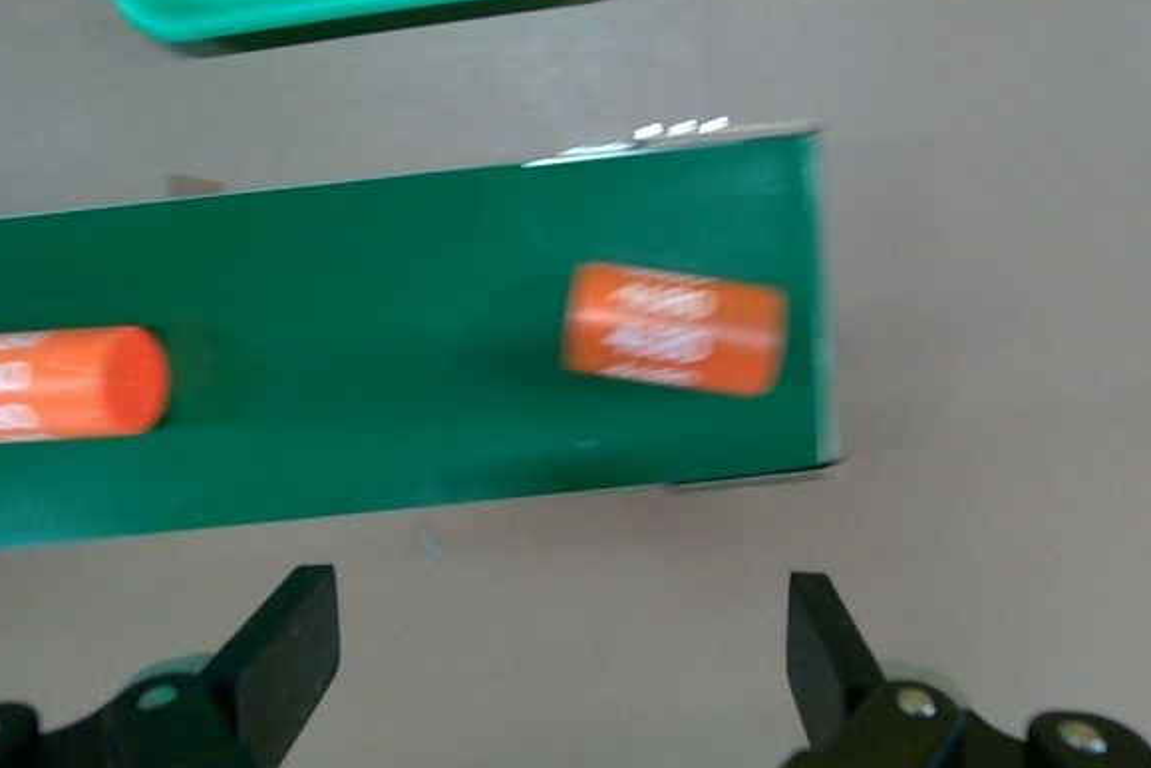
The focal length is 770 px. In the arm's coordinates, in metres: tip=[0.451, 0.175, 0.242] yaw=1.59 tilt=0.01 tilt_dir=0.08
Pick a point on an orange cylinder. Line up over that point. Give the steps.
Orange cylinder: at (52, 384)
Going straight down, the gripper lands at: (592, 392)
Offset right in the image ≈ -0.217 m
Offset up in the image ≈ 0.014 m
Image right, in the arm's axes = (cos(yaw), sin(yaw)) = (cos(1.59), sin(1.59)) = (-0.019, 1.000)
Image up, in the arm's axes = (-sin(yaw), cos(yaw)) = (-1.000, -0.019)
Move = offset right × image right + offset up × image up = -0.217 × (-0.019, 1.000) + 0.014 × (-1.000, -0.019) = (-0.010, -0.217) m
New position = tip + move = (0.451, 0.175) + (-0.010, -0.217) = (0.441, -0.042) m
Length of the move = √((-0.010)² + (-0.217)²) = 0.217 m
Lined up before moving (within 0.02 m)? 0.217 ≥ 0.02, so no
